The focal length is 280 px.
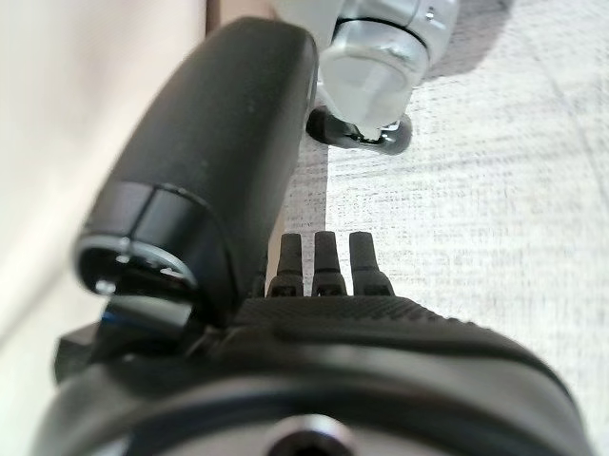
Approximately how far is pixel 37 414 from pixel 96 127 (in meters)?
0.33

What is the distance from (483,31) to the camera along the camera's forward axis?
0.53 metres

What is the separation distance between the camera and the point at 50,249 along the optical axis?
31.2 centimetres

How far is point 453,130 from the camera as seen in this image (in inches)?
21.95

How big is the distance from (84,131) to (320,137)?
0.44 meters

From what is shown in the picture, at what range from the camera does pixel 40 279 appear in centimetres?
31.2

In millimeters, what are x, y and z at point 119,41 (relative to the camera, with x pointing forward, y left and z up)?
(327, 184, 210)

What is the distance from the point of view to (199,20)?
15.38 inches

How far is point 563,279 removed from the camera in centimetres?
51.9

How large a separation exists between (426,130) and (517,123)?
15.0 cm

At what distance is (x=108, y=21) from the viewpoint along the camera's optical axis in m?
0.32

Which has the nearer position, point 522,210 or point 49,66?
point 49,66

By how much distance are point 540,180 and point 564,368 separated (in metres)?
0.35

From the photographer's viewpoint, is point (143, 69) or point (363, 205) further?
point (363, 205)

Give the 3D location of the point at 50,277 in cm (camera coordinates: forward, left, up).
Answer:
(31.4, 25.2, -5.7)

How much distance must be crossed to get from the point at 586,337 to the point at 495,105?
458 mm

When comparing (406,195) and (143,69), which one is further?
(406,195)

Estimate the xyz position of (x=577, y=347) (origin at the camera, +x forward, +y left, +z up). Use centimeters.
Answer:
(52.2, -54.4, -22.5)

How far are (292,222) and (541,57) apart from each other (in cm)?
55.3

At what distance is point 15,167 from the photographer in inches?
11.68

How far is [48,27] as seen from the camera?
0.972 feet
